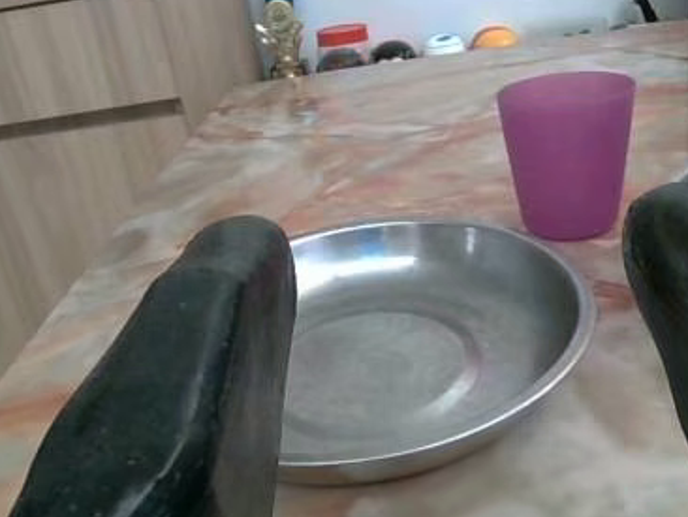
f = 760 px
camera to the steel plate @ column 414, row 348 longer than camera to the point at column 333, row 141? (yes/no)

No

what is distance between the point at column 147, row 128 and the steel plate @ column 414, row 348
I need it in inches. Reply in plain English.

It's about 32.0 inches.

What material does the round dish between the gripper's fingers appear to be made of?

It appears to be made of shiny metal, probably stainless steel.

How far into the scene is the point at column 94, row 277, counting from the camera? I need it in inches. Reply in plain English.

It's 19.3 inches away.

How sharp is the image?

Slightly soft and a bit grainy

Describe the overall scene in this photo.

Two dark gripper fingers reach over a marble-patterned surface with a round, shallow dish and a purple cup on it. Wood-look cabinet panels stand on the left. A gold-coloured ornament, a red-lidded container and a few other small items sit at the back.

distance from camera to the point at column 151, row 104? I need it in inches. Reply in plain English.

Somewhere near 41.3 inches.

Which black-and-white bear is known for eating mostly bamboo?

The giant panda is known for eating mostly bamboo.

